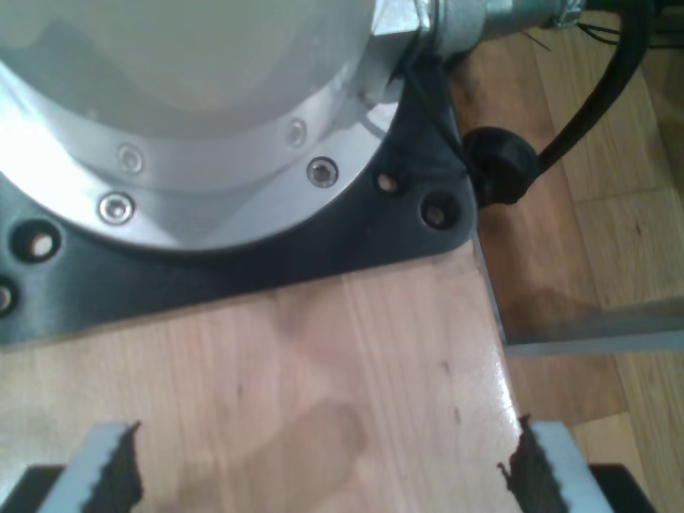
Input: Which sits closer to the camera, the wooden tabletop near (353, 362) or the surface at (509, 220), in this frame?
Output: Looks like the wooden tabletop near (353, 362).
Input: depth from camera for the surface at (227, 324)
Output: Approximately 18.5 cm.
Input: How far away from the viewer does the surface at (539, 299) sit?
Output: 110.9 cm from the camera.
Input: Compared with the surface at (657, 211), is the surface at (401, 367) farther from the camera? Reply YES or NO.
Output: NO
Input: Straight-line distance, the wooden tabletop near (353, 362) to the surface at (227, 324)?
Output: Somewhere around 3.8 cm.
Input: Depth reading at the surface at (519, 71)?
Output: 119.8 cm, roughly.
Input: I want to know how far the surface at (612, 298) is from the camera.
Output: Roughly 113.2 cm.
